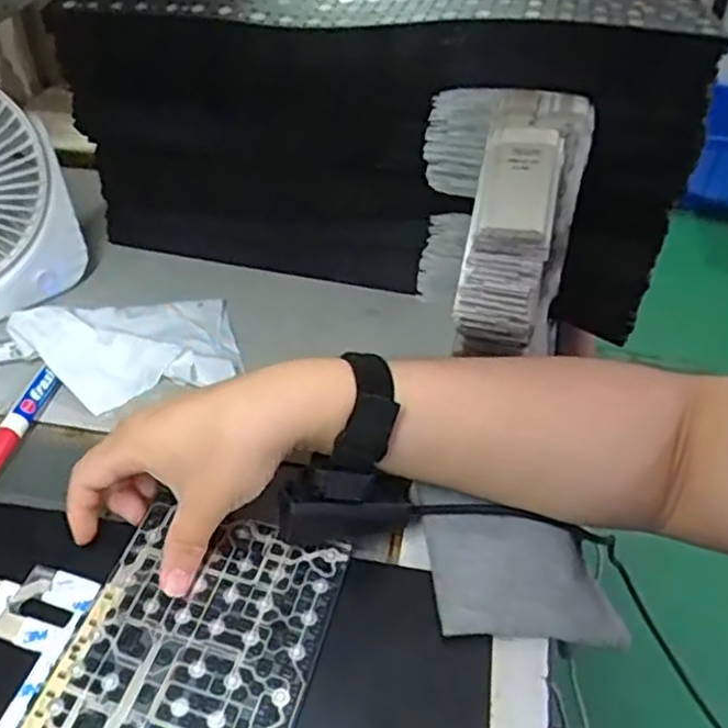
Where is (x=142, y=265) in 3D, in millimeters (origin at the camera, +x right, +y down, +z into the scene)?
(-200, -89, 644)

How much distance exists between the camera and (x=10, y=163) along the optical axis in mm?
517

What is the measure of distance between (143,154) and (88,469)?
28.9cm

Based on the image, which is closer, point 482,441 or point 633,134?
point 482,441

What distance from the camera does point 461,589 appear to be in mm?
391

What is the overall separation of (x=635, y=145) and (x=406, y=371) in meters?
0.210

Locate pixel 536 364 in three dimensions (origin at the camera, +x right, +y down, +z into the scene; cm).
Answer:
(9.8, 0.0, 42.6)

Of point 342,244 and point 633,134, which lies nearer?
point 633,134

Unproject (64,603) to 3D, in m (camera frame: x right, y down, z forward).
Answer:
(-0.160, 0.128, 0.385)

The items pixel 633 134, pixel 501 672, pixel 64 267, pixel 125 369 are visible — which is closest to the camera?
pixel 501 672

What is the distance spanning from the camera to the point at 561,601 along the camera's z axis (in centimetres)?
39.8

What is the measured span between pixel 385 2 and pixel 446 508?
1.062 feet

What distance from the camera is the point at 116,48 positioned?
19.68 inches

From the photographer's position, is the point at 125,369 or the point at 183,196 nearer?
the point at 125,369

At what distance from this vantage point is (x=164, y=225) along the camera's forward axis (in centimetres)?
61.9

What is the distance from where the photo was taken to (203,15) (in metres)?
0.459

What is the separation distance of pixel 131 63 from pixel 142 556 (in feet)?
1.123

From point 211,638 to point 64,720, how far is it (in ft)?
0.251

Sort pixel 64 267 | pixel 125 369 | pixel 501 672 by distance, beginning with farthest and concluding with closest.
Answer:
pixel 64 267 → pixel 125 369 → pixel 501 672

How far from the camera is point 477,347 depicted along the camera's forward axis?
48.2 centimetres

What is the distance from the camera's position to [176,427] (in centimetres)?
38.0

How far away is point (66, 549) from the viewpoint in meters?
0.408

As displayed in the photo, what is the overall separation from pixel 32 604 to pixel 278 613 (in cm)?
13.3
